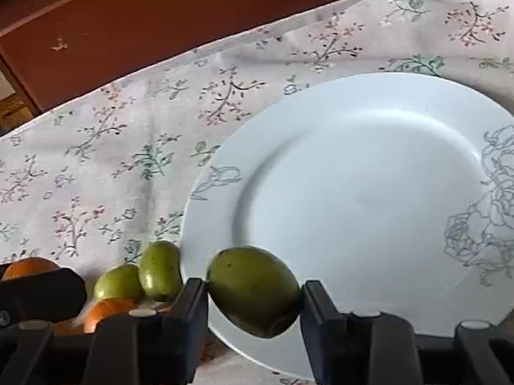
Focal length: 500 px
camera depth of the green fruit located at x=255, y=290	13.8cm
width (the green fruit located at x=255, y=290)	3.0cm
